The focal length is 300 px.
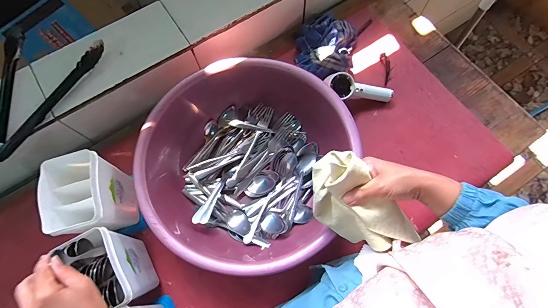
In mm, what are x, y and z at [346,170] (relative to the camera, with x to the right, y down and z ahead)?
(95, 22, 396)

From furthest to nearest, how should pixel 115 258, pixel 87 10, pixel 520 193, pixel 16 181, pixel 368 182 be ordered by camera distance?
pixel 520 193 → pixel 87 10 → pixel 16 181 → pixel 115 258 → pixel 368 182

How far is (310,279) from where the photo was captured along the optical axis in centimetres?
55.7

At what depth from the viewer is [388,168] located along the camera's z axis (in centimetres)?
41.1

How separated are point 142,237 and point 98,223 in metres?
0.139

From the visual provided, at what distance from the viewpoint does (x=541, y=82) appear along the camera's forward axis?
167.8cm

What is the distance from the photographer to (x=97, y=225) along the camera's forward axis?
0.474m

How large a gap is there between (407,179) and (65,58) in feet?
2.271

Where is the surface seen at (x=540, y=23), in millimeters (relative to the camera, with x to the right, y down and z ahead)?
(1579, -775, 1787)

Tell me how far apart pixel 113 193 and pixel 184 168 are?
0.484 feet

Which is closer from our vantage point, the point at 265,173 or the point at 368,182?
the point at 368,182

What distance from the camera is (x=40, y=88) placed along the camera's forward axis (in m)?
0.608

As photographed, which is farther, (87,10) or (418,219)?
(87,10)

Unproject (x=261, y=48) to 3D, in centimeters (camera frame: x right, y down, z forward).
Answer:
(-3.3, -26.9, 76.9)

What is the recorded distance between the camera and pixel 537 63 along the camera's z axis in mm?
1713

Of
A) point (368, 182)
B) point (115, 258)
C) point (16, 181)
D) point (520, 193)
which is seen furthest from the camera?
point (520, 193)

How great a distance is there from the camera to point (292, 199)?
613 mm

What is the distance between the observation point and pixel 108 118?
681 millimetres

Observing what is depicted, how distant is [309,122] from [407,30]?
0.343 metres

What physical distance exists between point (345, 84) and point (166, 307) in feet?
1.861

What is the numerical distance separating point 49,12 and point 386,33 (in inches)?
47.49

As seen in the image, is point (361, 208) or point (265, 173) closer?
point (361, 208)

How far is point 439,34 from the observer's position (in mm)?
757
